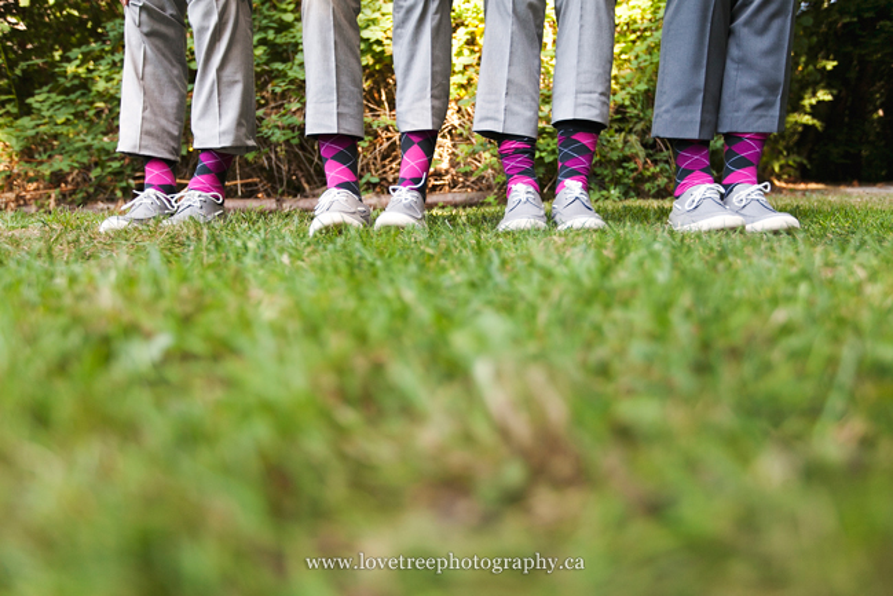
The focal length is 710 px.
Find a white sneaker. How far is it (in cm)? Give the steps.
Pixel: (142, 211)
Edge pixels: (99, 229), (174, 197)
Apparent span = √((174 - 99)² + (229 - 197)²) = 82 px
Actual span ≈ 20.4 cm
Distance from the camera = focal length × actual span / apparent span = 710 × 20.4 / 82 = 176.6 cm
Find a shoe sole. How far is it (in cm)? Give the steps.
Pixel: (713, 223)
Edge pixels: (673, 229), (746, 222)
Apparent span = √((746 - 673)² + (229 - 222)²) = 73 px
Actual span ≈ 16.0 cm
Distance from the camera = focal length × actual span / apparent span = 710 × 16.0 / 73 = 155.6 cm
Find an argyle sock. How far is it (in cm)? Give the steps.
Pixel: (417, 158)
Edge pixels: (413, 187), (420, 131)
Apparent span = √((420 - 413)² + (187 - 131)²) = 56 px
Actual span ≈ 13.7 cm
Distance from the camera = focal length × actual span / apparent span = 710 × 13.7 / 56 = 173.7 cm
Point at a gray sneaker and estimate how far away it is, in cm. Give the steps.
Pixel: (758, 208)
Edge pixels: (731, 192), (795, 227)
Apparent span = √((795 - 731)² + (227 - 192)²) = 73 px
Actual span ≈ 16.5 cm
Distance from the camera = focal length × actual span / apparent span = 710 × 16.5 / 73 = 160.5 cm
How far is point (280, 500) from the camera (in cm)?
63.0
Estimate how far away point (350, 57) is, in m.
1.672
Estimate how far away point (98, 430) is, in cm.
68.3
